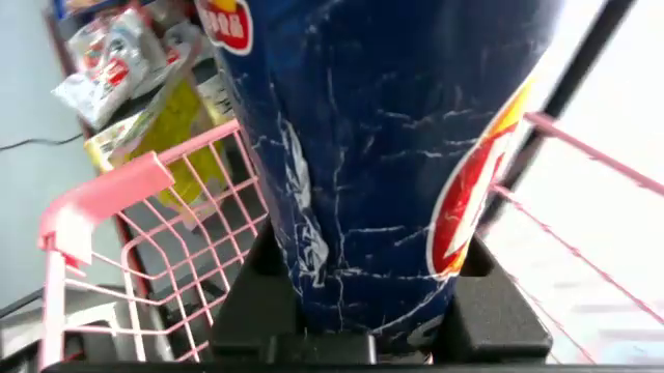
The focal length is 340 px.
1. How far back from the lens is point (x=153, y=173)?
about 20.5 cm
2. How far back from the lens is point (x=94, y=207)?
about 19.9 cm
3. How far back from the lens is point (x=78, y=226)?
about 19.4 cm
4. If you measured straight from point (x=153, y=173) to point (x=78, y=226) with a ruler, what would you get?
about 4.9 cm
